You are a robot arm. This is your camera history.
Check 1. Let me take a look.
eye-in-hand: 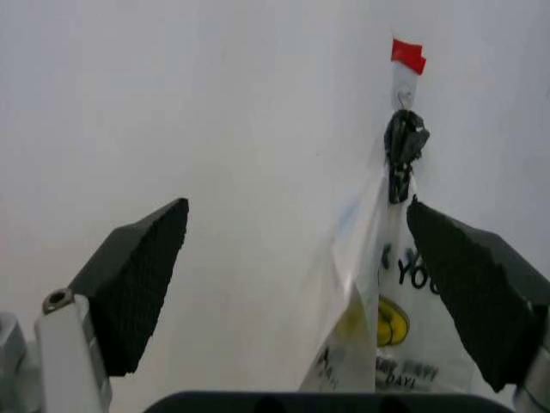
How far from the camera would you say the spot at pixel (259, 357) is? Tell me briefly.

It's roughly 18.8 inches from the lens.

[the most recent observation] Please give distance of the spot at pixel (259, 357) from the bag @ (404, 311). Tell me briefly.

Looks like 9.9 inches.

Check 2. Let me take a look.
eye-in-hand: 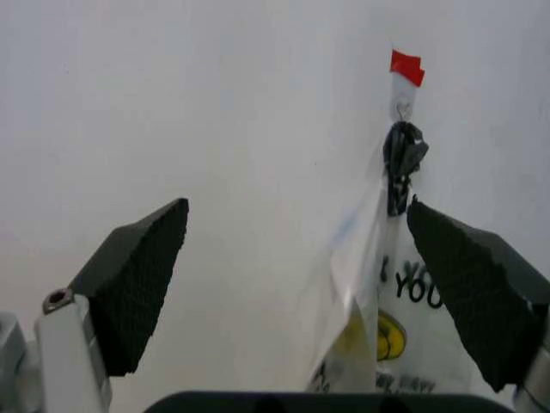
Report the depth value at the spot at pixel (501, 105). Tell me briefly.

Maybe 18.9 inches.

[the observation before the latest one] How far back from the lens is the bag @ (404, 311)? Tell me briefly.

The depth is 18.3 inches.

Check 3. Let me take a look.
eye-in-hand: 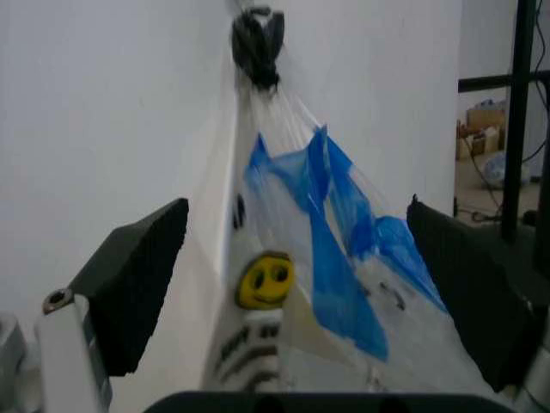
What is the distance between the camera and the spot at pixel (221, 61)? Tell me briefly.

About 13.4 inches from the camera.

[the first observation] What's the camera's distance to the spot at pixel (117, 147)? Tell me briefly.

16.0 inches from the camera.

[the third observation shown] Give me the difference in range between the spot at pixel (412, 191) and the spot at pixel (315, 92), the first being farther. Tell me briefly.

Roughly 6.4 inches farther from the camera.

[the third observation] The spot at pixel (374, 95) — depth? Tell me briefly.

Close to 19.0 inches.

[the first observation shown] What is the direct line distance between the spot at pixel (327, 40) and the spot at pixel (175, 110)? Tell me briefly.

Looks like 9.6 inches.

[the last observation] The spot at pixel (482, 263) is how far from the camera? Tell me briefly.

About 3.4 inches.

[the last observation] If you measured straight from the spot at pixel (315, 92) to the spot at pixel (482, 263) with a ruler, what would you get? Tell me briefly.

Close to 14.2 inches.

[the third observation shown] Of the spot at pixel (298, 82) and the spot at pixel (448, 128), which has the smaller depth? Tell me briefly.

The spot at pixel (298, 82) sits closer.

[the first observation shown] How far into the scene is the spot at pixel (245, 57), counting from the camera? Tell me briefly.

Maybe 16.3 inches.

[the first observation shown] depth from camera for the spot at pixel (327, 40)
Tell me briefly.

16.8 inches or so.

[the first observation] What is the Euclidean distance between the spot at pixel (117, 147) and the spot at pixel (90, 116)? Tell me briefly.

Somewhere around 1.8 inches.

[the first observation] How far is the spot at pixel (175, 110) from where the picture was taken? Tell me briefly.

16.1 inches, roughly.

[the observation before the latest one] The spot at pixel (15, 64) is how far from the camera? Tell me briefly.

13.9 inches, roughly.

